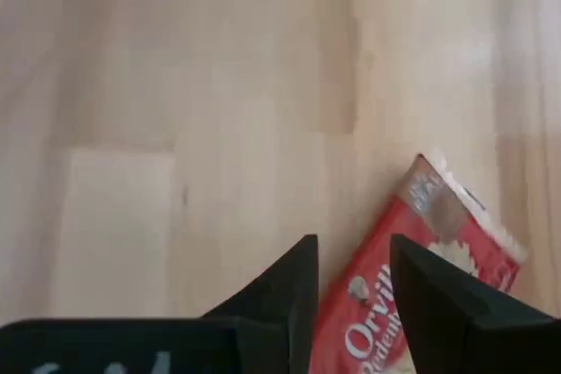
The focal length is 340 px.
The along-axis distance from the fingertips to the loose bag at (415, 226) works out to 69 mm.
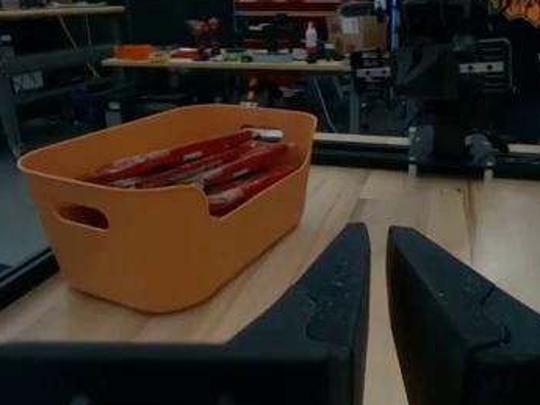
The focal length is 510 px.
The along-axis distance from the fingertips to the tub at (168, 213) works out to 252 mm.
